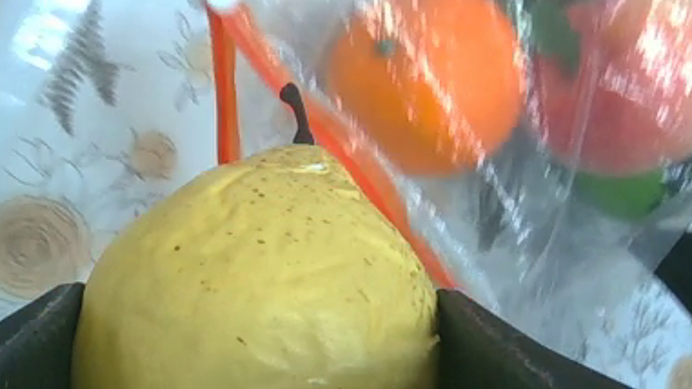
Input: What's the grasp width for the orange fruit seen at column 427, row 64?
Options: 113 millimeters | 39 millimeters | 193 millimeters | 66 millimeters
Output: 66 millimeters
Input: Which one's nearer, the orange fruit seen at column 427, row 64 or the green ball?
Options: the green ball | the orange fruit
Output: the orange fruit
